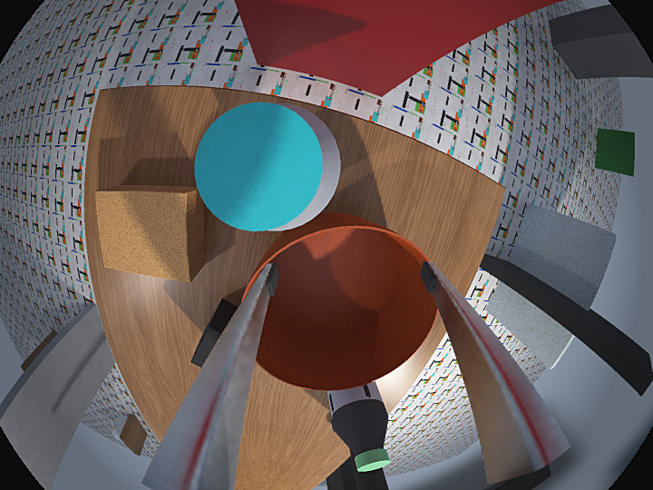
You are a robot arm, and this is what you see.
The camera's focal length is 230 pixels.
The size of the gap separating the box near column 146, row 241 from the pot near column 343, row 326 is 6 cm.
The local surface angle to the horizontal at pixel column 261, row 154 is 0 degrees.
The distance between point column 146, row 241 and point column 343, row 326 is 23 cm.
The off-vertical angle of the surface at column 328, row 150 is 26 degrees.
